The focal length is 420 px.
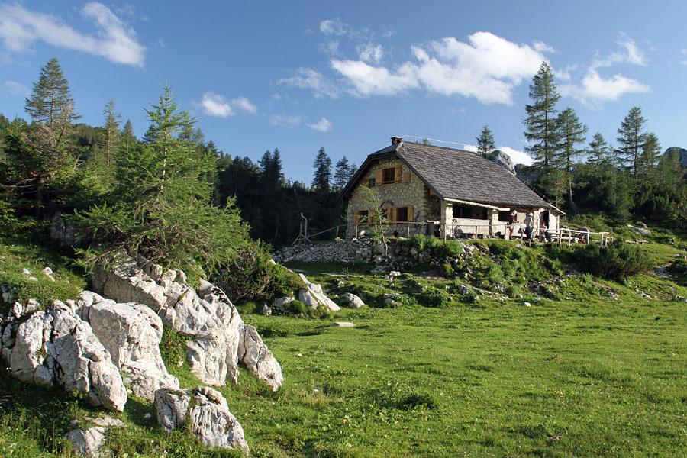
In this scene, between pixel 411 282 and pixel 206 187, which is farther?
pixel 411 282

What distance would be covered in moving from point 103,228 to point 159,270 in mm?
2061

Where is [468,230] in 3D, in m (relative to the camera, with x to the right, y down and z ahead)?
(10.07, 0.15, 33.62)

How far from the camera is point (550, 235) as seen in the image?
116 ft

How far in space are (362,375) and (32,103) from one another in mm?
59312

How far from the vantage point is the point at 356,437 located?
25.6 ft

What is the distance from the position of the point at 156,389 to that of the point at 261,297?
44.3 ft

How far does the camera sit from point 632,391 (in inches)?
376

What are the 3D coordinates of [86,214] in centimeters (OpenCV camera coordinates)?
(-689, -40, 1118)

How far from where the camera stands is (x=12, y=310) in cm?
742

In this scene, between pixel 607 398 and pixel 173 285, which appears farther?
pixel 173 285

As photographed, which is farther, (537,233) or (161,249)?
(537,233)

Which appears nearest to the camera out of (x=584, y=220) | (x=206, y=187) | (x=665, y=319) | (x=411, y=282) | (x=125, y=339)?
(x=125, y=339)

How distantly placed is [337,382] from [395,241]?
2065 centimetres

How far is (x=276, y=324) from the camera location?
18500 millimetres

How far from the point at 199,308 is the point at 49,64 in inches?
2275

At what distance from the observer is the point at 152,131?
1243cm

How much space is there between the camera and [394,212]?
37.0 metres

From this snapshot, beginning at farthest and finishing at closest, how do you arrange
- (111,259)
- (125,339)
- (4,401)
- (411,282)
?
(411,282) → (111,259) → (125,339) → (4,401)

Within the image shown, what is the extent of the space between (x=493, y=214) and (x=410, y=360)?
26.5 meters

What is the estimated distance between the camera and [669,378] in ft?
33.9

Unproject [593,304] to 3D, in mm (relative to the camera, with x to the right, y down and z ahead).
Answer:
(14880, 4476, 24812)

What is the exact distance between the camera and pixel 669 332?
16641mm
